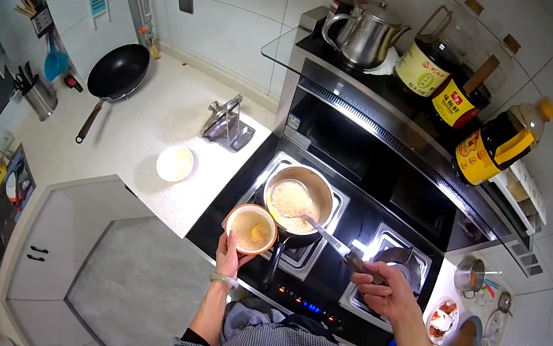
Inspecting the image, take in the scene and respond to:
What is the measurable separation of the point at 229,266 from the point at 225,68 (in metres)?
0.773

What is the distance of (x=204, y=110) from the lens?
857 millimetres

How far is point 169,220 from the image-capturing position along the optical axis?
0.661 metres

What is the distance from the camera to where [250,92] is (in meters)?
0.881

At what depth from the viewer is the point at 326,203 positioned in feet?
2.118

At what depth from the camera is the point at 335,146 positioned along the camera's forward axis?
864 mm

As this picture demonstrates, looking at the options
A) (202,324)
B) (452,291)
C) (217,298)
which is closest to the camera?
(202,324)

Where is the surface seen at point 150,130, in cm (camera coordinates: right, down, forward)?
(-49.1, -16.9, 78.3)

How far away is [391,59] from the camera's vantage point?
0.427m

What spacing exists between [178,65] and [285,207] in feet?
2.900

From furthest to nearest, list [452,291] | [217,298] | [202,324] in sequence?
[452,291], [217,298], [202,324]

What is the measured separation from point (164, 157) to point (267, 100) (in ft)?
1.439

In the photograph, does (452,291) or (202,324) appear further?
(452,291)

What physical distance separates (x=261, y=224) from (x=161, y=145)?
487mm

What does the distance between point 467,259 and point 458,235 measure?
126mm

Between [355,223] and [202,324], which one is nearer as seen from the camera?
[202,324]

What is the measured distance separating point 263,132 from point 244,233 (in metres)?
0.416

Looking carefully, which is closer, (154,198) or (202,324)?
(202,324)

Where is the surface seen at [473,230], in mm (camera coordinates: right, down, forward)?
(876, 243, 716)

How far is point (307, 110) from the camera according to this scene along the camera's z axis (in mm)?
909

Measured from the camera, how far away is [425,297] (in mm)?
660

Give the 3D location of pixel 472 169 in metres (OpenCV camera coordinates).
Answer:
(0.349, -0.012, 0.298)

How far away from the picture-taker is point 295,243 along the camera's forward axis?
701 millimetres
